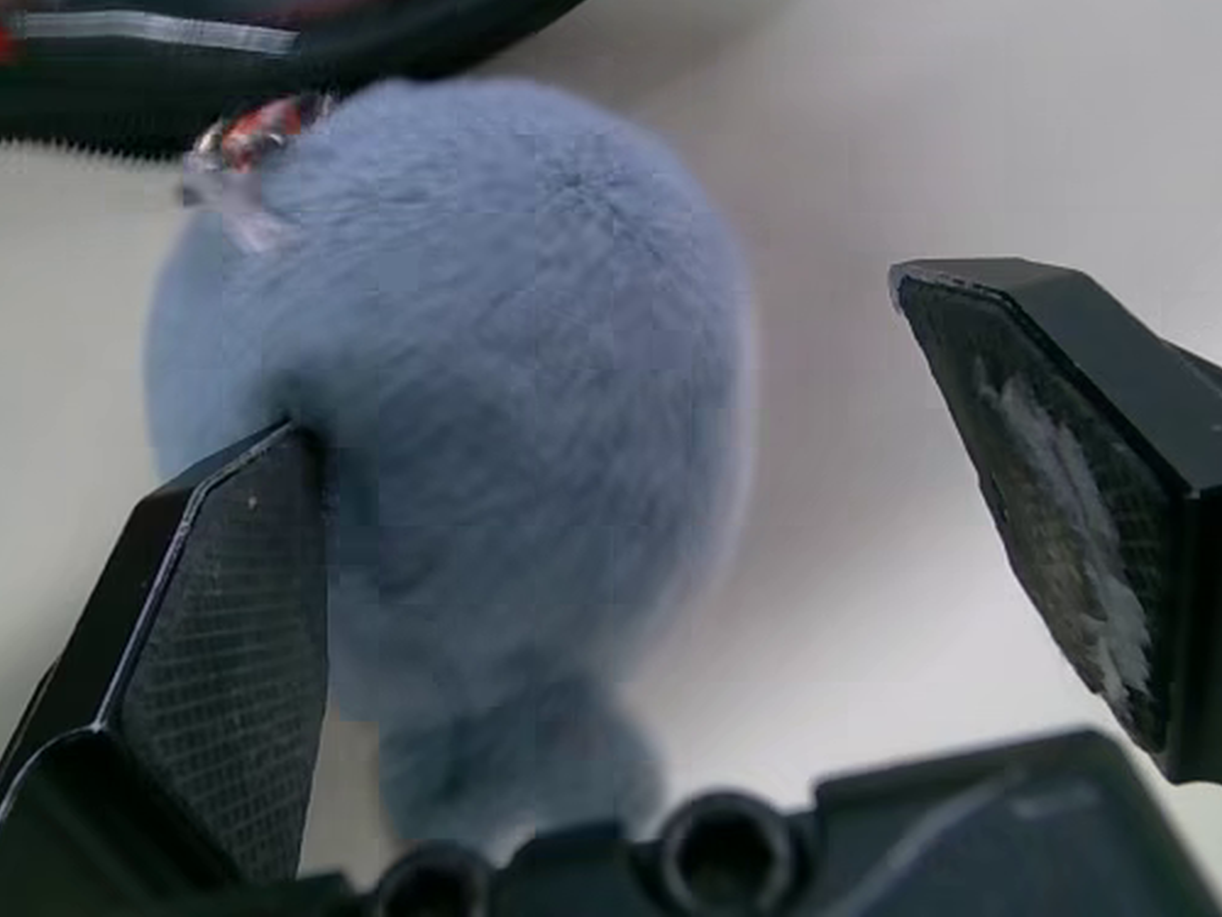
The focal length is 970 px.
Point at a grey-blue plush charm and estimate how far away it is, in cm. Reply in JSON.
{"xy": [494, 304], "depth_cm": 9.5}
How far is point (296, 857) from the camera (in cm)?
7.9
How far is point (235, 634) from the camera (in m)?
0.077
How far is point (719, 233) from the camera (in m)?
0.101
